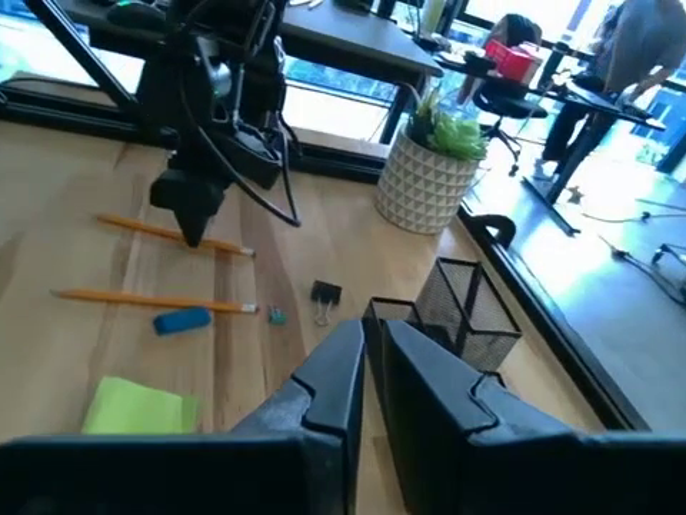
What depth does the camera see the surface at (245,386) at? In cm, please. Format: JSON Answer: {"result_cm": 39.5}
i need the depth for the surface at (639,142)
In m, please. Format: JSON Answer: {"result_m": 4.290}
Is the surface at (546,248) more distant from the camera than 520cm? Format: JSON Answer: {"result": false}
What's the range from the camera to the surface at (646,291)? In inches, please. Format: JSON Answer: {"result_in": 107.9}
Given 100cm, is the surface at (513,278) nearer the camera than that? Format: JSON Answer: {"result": true}
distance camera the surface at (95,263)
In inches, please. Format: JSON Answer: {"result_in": 17.8}
